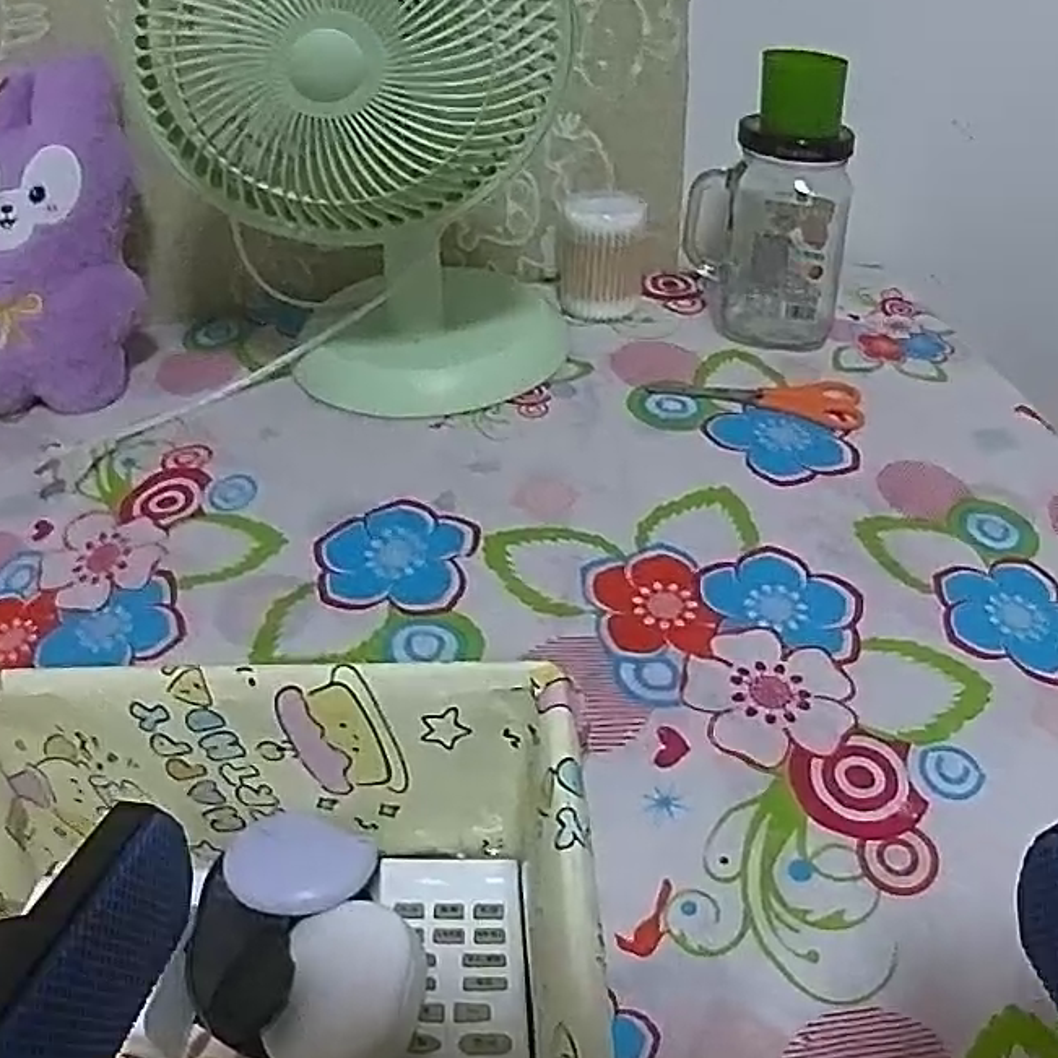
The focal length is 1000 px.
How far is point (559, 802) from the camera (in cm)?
23.3
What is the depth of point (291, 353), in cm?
58.0
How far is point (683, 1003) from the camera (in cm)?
28.7
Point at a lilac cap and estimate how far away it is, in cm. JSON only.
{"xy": [301, 865], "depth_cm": 26.6}
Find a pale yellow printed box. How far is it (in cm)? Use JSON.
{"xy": [329, 717], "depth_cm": 26.8}
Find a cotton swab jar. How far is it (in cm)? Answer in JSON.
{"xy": [605, 254], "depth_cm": 63.4}
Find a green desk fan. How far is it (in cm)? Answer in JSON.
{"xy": [369, 124], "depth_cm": 41.6}
